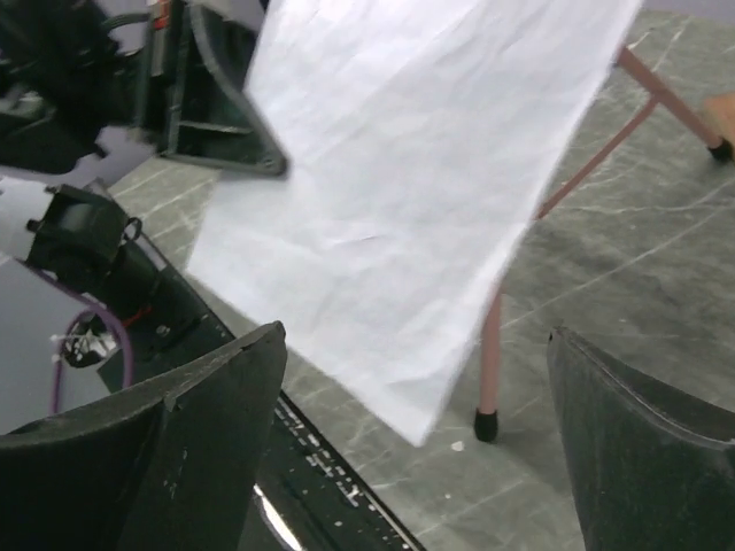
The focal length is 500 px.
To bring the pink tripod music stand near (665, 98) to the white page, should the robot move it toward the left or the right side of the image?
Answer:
left
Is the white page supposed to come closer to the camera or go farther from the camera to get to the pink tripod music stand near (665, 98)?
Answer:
farther
